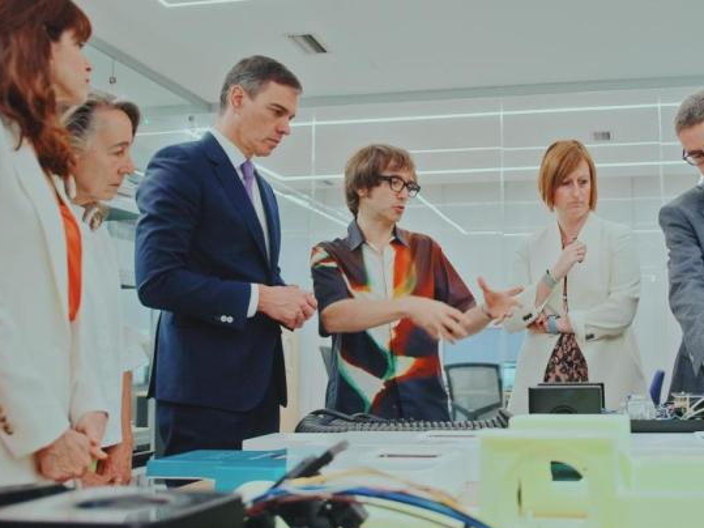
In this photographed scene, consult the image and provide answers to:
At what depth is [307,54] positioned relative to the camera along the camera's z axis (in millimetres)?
5127

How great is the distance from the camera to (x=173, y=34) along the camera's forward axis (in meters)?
4.93

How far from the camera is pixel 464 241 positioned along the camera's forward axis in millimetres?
6409

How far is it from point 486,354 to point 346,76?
2289 millimetres

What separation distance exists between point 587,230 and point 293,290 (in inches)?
53.3

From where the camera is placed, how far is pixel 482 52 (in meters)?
4.96

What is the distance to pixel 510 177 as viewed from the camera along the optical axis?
6.37 m

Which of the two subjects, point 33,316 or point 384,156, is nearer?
point 33,316

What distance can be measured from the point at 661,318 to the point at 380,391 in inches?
160

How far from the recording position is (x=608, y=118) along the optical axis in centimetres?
584

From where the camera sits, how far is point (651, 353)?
5.61 m

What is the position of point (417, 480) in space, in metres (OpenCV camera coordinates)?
(0.10, 0.32, 1.19)

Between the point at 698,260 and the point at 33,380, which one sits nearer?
the point at 33,380

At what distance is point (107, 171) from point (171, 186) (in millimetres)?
810

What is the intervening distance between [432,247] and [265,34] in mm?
2786

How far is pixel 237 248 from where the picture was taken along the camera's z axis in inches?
80.5

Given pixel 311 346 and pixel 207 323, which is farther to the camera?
pixel 311 346

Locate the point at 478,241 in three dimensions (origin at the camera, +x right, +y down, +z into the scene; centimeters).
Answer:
(103, -19, 636)

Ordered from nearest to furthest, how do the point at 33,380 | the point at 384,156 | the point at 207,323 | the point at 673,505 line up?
the point at 673,505, the point at 33,380, the point at 207,323, the point at 384,156

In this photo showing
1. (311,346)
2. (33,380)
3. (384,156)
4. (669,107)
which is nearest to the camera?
(33,380)

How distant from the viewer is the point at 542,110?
19.3 ft

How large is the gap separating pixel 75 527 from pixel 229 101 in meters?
1.68

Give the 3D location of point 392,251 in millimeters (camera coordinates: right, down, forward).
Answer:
(128, -39, 2456)
